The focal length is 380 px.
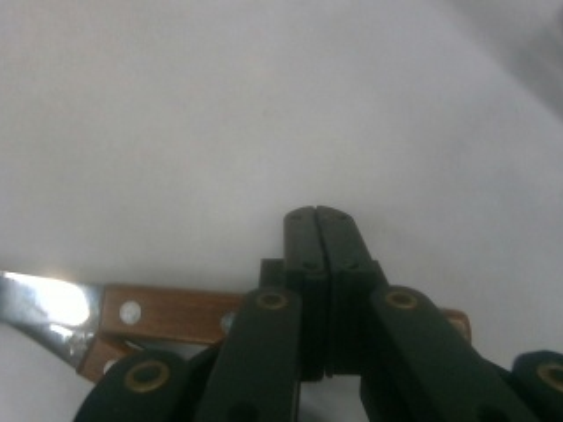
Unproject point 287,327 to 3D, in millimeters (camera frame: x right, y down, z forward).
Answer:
(1, 19, 61)

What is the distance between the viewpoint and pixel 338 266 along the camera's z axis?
0.241 ft

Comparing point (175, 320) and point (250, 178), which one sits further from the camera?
point (250, 178)

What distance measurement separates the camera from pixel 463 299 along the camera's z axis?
0.357ft

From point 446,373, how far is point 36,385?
0.120 metres

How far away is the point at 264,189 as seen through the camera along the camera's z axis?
118 millimetres

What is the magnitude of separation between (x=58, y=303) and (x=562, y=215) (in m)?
0.148

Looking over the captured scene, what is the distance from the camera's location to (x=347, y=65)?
0.121 meters

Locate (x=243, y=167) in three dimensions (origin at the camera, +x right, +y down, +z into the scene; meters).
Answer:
(-0.012, -0.013, 0.119)

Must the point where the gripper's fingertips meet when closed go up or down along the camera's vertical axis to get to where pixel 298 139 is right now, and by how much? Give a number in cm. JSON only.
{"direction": "up", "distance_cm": 2.9}

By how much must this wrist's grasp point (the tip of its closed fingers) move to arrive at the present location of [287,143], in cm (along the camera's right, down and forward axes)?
(-0.7, -2.8, 0.6)

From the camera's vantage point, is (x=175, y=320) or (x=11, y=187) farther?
(x=11, y=187)

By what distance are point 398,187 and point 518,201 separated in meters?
0.035

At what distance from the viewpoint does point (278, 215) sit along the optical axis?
11.6 cm

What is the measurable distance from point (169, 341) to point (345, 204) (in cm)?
6.2

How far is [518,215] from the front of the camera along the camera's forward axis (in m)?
0.111

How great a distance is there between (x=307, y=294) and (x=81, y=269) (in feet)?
0.265

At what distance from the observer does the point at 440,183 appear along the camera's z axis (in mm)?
114

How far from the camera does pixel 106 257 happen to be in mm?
118

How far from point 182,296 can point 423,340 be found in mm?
54

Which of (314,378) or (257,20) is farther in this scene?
(257,20)

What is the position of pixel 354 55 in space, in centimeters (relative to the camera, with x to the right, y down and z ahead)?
(2.3, -4.9, 12.1)

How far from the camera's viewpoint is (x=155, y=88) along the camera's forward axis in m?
0.125

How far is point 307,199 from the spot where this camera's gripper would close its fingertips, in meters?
0.011

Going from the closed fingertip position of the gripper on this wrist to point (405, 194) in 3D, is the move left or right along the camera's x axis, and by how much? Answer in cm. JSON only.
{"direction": "right", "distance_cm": 2.8}
